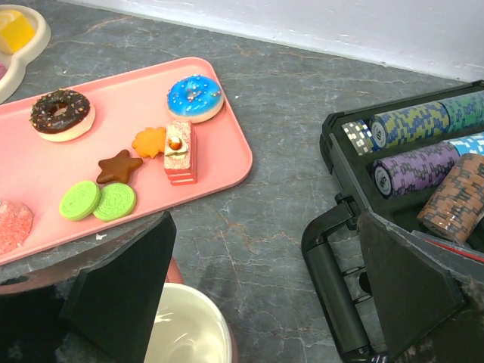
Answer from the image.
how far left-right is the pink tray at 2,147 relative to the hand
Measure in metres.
Left 0.31 metres.
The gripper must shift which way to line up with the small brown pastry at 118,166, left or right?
Left.
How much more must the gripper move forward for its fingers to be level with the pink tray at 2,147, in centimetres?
About 19 centimetres.
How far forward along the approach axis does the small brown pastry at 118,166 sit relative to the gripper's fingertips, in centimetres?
About 16 centimetres.
